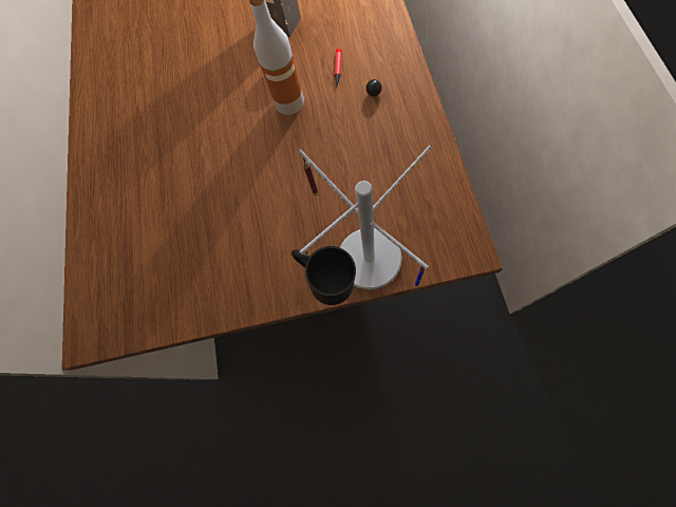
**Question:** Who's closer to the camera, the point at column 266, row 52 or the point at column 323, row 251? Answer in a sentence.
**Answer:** It looks like the point at column 323, row 251 is nearer.

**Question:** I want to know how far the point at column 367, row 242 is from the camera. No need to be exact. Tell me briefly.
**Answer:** Close to 715mm.

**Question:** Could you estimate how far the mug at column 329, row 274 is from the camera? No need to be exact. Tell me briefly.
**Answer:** It's about 659mm away.

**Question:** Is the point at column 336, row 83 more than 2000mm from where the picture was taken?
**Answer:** no

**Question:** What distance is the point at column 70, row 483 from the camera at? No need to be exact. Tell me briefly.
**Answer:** That's 1584mm.

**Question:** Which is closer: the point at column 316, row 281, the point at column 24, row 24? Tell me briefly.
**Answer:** The point at column 316, row 281, it seems.

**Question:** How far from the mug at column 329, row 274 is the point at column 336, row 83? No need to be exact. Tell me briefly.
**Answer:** roughly 578mm

